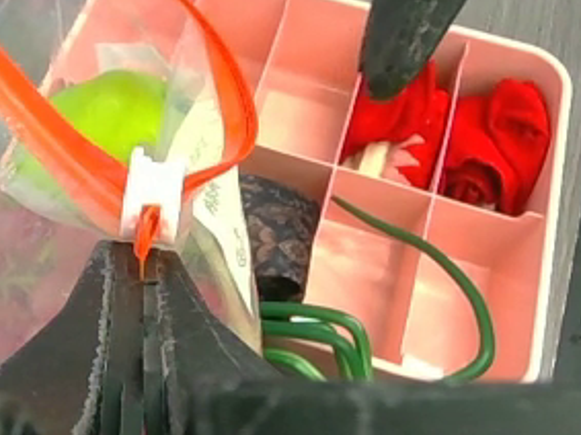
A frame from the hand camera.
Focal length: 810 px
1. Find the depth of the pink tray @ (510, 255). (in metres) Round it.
0.50 metres
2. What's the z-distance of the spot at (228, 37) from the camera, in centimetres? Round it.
58 centimetres
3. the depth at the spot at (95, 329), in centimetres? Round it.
10 centimetres
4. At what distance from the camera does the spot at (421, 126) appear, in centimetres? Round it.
52 centimetres
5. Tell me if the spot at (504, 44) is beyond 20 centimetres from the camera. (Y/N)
Y
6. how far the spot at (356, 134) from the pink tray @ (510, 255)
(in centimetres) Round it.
11 centimetres
